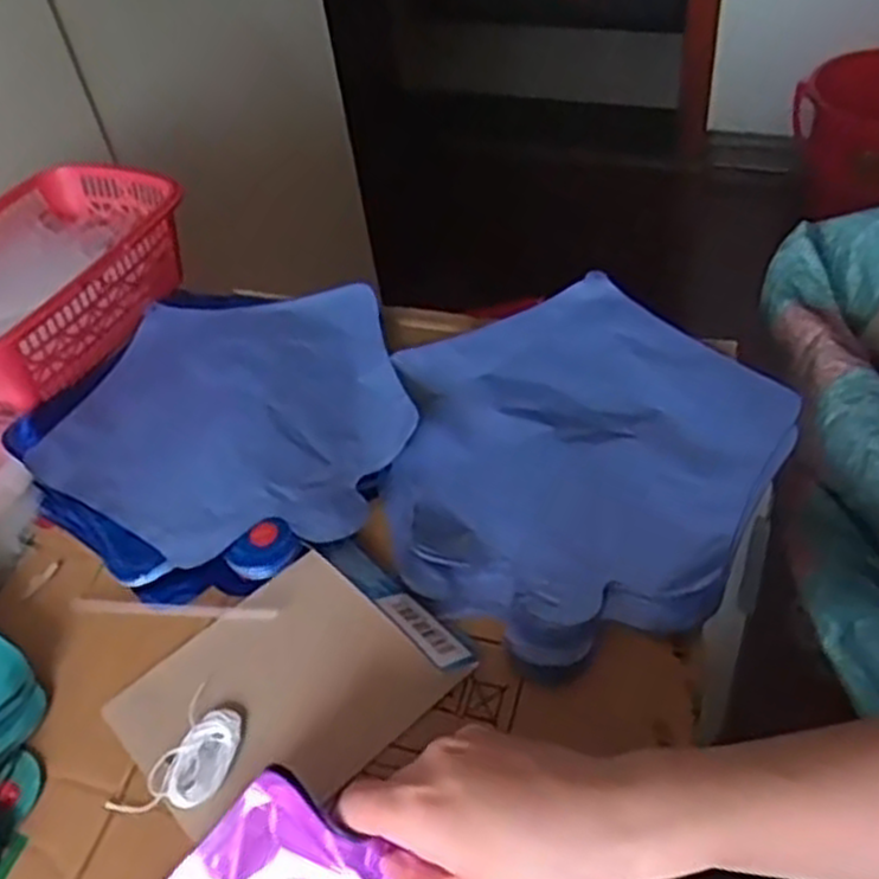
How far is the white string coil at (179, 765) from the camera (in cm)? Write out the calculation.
Edges: (205, 682), (104, 808)
Real size ≈ 7.4 cm
Size in the image = sqrt((205 - 104)^2 + (808 - 682)^2) = 161 px
Focal length ≈ 910 px
Depth = focal length * real size / size in the image = 910 * 7.4 / 161 = 41.8 cm
